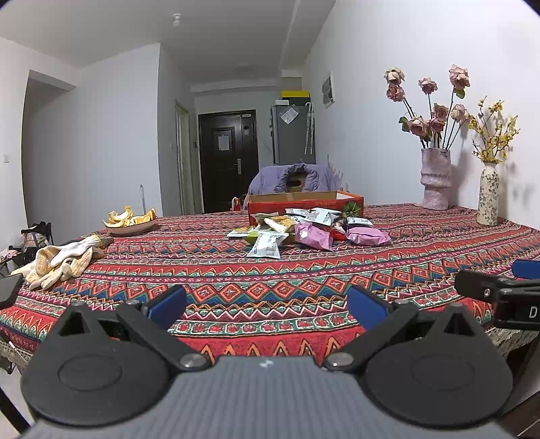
**Question:** Along the viewing direction, how far away is the spot located at x=294, y=94 (cm)? Just the number.
**Answer:** 320.9

**Question:** I'd like the distance from the camera to the snack packets located at x=304, y=230. (Unit: cm) Just the number.
**Answer:** 48.5

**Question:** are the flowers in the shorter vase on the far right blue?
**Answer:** No, the flowers in that vase are yellow.

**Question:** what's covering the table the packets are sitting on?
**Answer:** They're on a patterned cloth, mostly red and dark blue with striped bands.

**Question:** How far is the spot located at x=294, y=94 from the white ceiling located at x=219, y=34 (cm)? Just the number.
**Answer:** 135.1

**Question:** Depth of the white ceiling located at x=219, y=34 from the viewer (cm)? Just the number.
**Answer:** 246.6

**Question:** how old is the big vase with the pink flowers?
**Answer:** Can't tell the vase's age from a photo.

